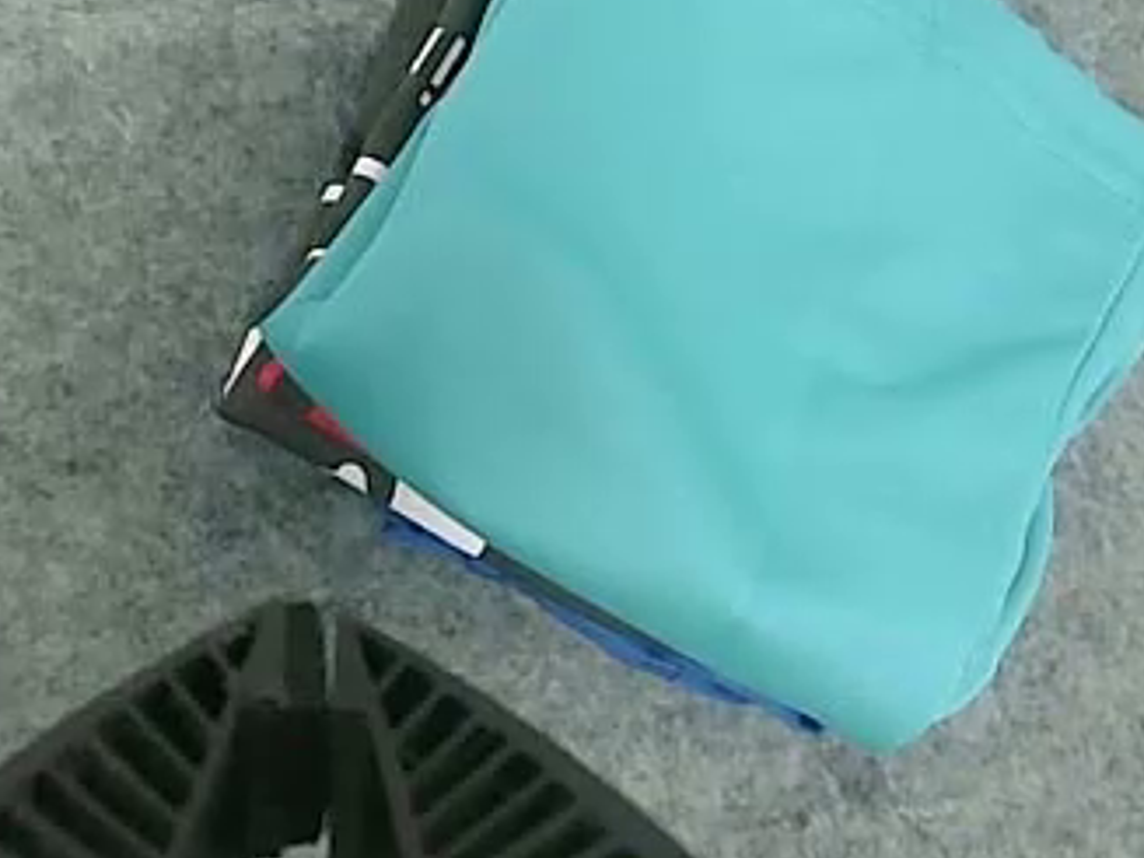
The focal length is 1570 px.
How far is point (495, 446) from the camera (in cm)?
28.5
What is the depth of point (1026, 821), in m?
0.39
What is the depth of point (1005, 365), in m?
0.31
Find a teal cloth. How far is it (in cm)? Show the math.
Location: (739, 295)
Edge pixels: (458, 80), (1068, 438)
Apparent span = √((1068 - 458)² + (438 - 80)²) = 707 px
True span ≈ 13.8 cm
Depth = focal length · true span / apparent span = 1570 · 13.8 / 707 = 30.6 cm
